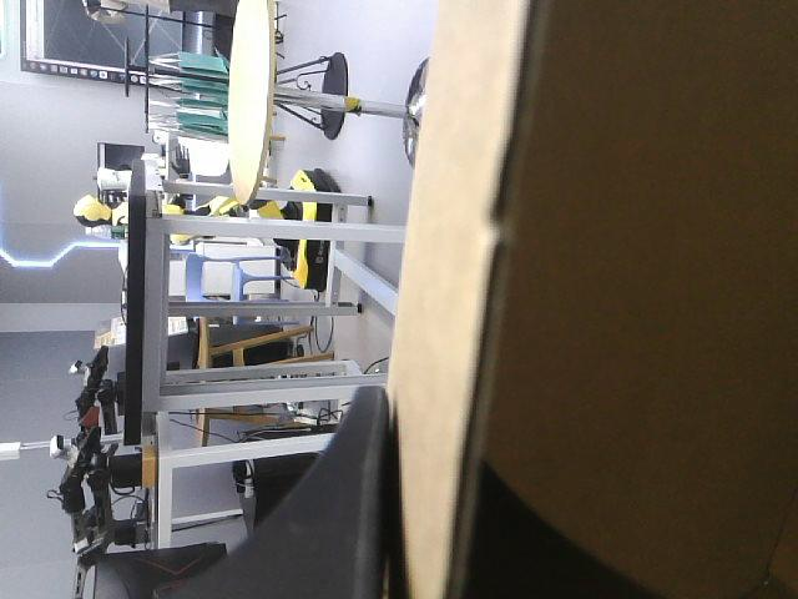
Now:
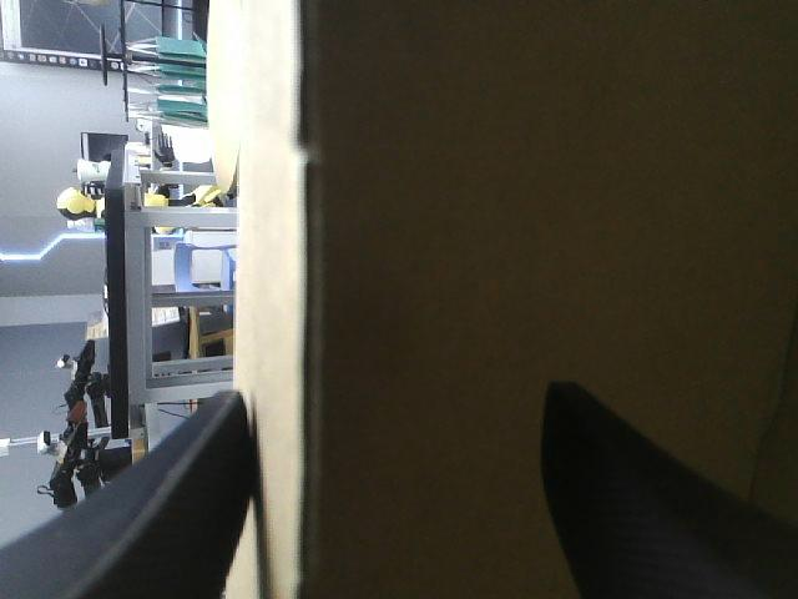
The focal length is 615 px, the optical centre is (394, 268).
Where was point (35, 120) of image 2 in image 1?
[54, 129]
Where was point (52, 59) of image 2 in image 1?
[74, 70]
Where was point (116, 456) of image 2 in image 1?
[126, 462]
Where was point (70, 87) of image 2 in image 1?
[90, 99]
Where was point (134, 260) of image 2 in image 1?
[153, 267]
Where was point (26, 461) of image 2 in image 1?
[30, 467]
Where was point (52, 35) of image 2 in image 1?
[76, 47]
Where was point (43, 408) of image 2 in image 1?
[48, 415]
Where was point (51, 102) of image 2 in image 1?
[71, 113]
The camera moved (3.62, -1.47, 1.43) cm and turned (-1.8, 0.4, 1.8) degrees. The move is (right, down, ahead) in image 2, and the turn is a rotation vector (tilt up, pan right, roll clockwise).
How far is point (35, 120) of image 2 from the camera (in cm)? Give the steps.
Same point in image 1: (54, 129)
Lens distortion: small
With the camera's turn undone = (54, 129) rotated by (1.8, -0.4, -1.8) degrees = (41, 119)
Disparity in x = 41 - 35 = 6 px, too small to triangulate
Estimated depth: about 453.0 cm
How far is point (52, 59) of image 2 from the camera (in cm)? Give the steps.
Same point in image 1: (74, 70)
Lens distortion: small
With the camera's turn undone = (74, 70) rotated by (1.8, -0.4, -1.8) degrees = (59, 58)
Disparity in x = 59 - 52 = 7 px, too small to triangulate
Estimated depth: about 446.3 cm
